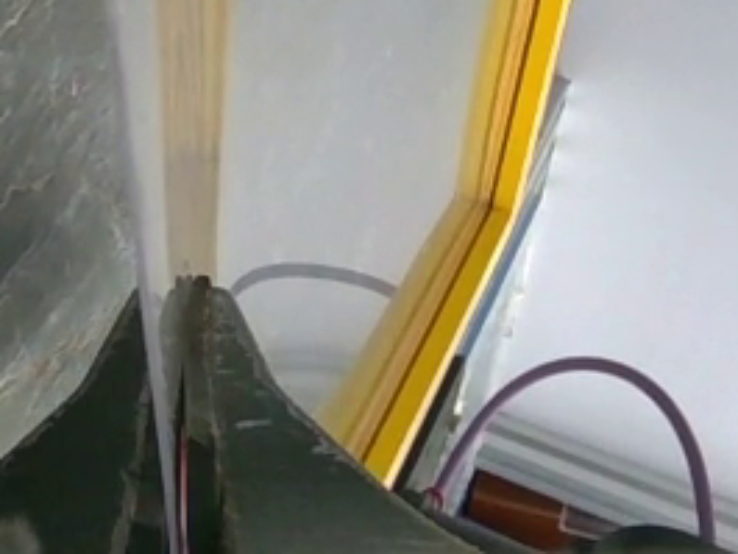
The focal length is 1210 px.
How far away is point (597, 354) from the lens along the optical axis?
80.9 cm

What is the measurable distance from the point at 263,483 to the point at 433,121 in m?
0.259

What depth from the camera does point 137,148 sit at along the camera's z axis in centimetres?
15.9

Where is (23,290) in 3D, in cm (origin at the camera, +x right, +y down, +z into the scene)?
(-4.1, 0.2, 14.1)

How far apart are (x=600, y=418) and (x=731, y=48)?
288mm

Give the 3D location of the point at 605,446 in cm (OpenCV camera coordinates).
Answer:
(15.3, 11.1, 84.6)

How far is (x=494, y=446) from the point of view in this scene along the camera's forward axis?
87.0 cm

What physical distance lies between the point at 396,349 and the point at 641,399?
18.55 inches

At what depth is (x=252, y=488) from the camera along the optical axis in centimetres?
8.6

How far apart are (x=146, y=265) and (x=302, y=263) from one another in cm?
8.7

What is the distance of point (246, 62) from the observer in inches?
7.45

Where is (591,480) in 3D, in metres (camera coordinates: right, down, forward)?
(0.145, 0.134, 0.855)

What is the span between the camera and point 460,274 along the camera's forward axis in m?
0.402

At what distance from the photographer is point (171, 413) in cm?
10.2

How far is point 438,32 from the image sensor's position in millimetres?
308

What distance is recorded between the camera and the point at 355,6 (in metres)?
0.233

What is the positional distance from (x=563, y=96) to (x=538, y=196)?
0.230 feet

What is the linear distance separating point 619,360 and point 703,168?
0.530 ft
